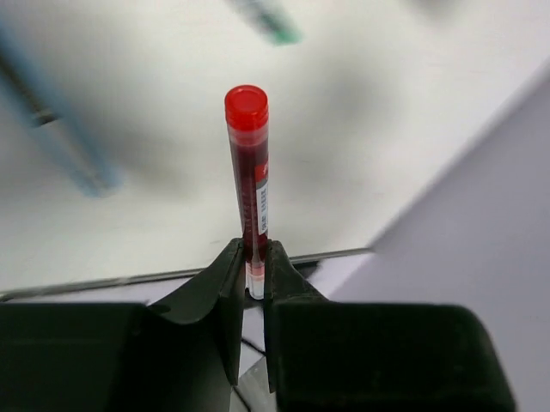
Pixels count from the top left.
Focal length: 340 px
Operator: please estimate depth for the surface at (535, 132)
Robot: 0.512 metres or so.
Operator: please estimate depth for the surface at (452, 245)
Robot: 0.591 metres or so.
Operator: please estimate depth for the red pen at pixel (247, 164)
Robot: 0.098 metres or so.
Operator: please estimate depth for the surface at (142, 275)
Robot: 0.319 metres or so.
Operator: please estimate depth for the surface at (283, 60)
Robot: 0.222 metres or so.
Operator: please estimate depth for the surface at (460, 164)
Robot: 0.575 metres or so.
